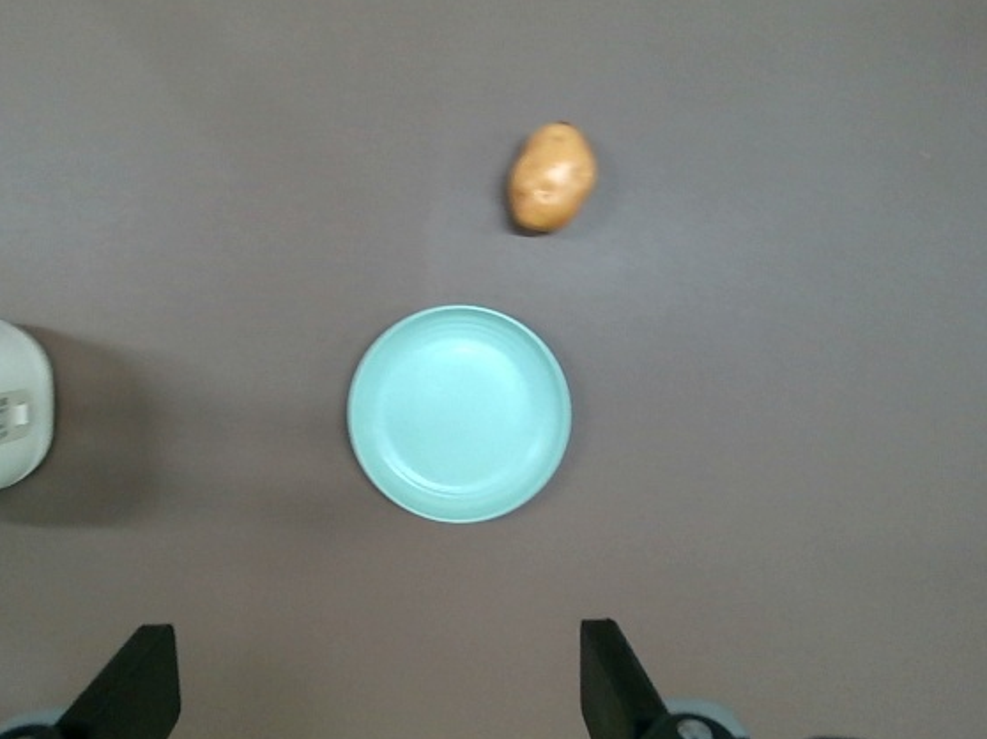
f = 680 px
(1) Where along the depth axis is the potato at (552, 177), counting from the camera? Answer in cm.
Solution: 56.3 cm
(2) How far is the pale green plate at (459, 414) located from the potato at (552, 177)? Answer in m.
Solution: 0.222 m
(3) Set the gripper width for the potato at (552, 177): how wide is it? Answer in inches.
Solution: 2.6 in
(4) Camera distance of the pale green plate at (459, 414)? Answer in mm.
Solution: 628 mm
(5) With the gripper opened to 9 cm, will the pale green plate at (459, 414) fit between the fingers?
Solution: no
